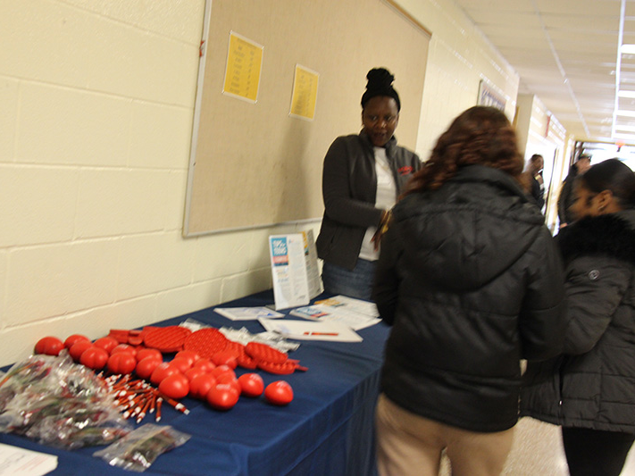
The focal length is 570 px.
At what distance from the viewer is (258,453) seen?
3.94 feet

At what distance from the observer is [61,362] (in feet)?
4.68

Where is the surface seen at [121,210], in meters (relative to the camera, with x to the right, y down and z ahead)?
(-0.61, -0.09, 1.78)

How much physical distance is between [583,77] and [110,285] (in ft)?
22.8

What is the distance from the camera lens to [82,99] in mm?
1584

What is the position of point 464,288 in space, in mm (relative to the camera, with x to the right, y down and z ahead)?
(320, 109, 1243)

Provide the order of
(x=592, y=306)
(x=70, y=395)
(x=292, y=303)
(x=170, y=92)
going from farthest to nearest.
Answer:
(x=292, y=303) > (x=170, y=92) > (x=592, y=306) > (x=70, y=395)

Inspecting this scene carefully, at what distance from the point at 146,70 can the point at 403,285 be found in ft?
3.45

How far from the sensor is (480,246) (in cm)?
121

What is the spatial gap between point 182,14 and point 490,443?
61.5 inches

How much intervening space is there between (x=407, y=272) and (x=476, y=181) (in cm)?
26

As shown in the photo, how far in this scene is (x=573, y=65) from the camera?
6.48 m

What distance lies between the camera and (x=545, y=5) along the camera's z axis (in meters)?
4.44

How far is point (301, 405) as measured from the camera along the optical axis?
1470 mm

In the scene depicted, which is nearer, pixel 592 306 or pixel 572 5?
pixel 592 306

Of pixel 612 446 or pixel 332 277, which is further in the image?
pixel 332 277

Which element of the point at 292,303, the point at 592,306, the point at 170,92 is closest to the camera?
the point at 592,306

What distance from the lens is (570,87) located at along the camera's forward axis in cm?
804

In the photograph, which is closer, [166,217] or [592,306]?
[592,306]

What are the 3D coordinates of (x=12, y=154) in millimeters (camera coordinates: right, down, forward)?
(-756, -208, 1423)

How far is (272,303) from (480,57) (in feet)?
13.4

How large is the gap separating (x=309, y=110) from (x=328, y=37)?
0.38 m

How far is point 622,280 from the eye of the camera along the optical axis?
1524 millimetres
